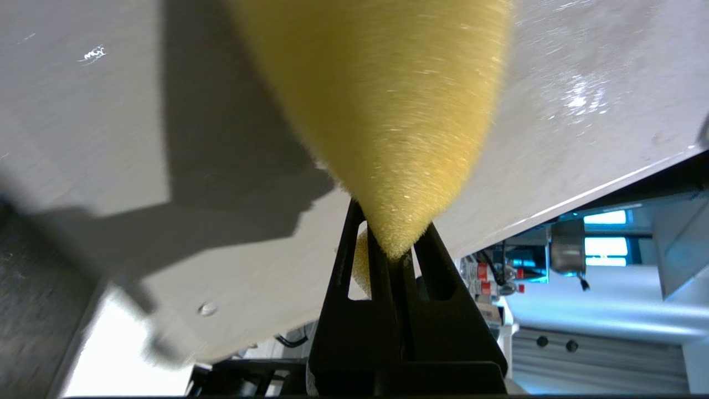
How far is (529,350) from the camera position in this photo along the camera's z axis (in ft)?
17.59

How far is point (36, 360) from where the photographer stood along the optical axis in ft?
0.73

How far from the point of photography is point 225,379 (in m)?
0.75

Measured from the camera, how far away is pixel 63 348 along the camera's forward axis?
0.775 feet

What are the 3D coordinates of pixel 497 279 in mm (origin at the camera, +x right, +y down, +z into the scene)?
(511, 262, 1268)

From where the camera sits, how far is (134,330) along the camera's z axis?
0.28m

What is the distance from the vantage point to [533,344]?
17.623 ft

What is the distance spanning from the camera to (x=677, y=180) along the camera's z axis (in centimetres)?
41.7

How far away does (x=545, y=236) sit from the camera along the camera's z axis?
116.4 cm

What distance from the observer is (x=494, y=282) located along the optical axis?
130.9cm

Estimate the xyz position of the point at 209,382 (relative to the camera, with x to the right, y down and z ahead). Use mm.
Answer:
(-316, 390, 787)

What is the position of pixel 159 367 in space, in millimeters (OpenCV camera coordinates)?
(-160, 134, 295)
